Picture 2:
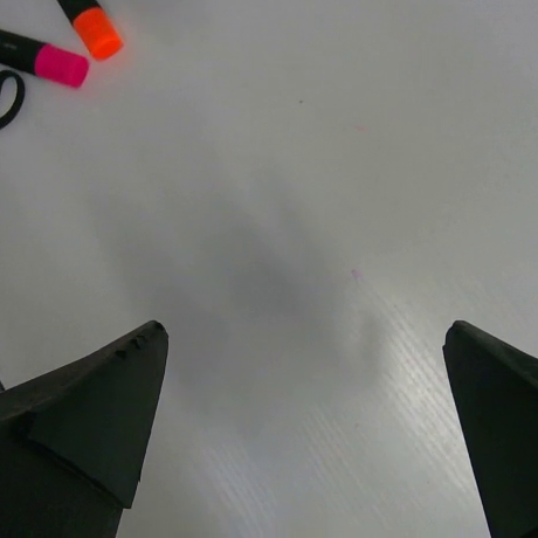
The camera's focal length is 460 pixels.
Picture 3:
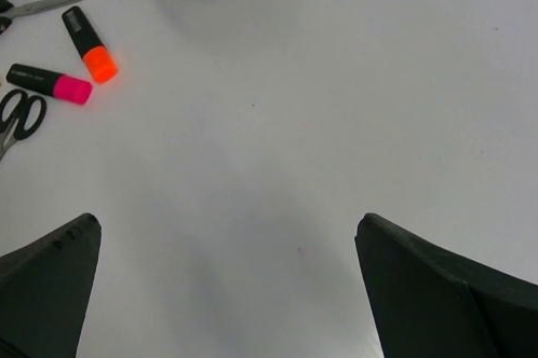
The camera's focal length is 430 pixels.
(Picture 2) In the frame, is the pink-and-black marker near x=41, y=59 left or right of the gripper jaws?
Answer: Left
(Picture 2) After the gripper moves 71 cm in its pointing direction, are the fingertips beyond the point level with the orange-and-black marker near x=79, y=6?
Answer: Yes
